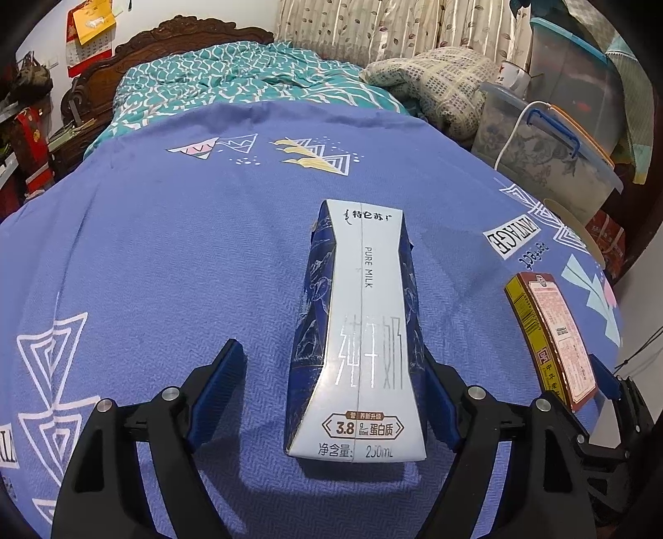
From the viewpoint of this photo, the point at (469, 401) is 65 millimeters away.
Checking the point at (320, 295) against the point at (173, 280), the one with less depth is the point at (320, 295).
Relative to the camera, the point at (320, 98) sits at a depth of 503 millimeters.
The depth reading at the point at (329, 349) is 81 millimeters.
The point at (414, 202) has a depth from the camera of 240 millimeters.
